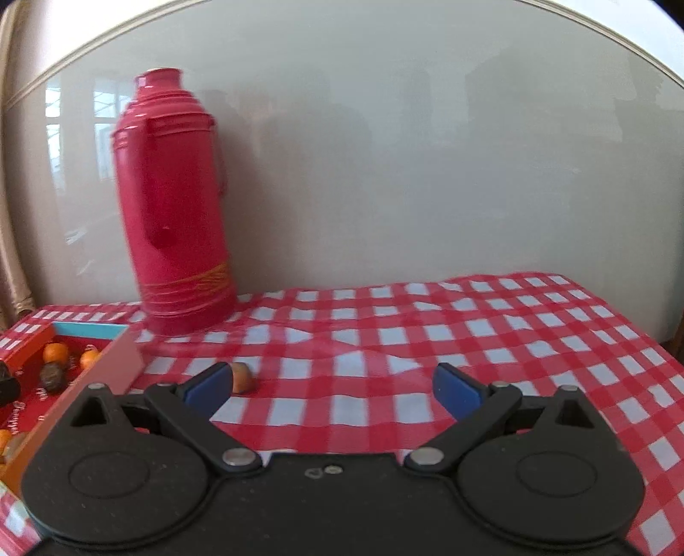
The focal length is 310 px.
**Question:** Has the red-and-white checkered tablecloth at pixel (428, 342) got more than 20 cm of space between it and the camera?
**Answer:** yes

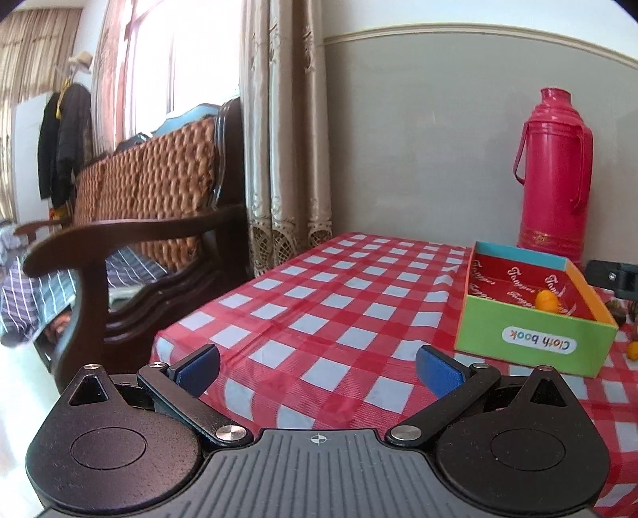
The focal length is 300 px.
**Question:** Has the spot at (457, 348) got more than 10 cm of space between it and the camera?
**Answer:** yes

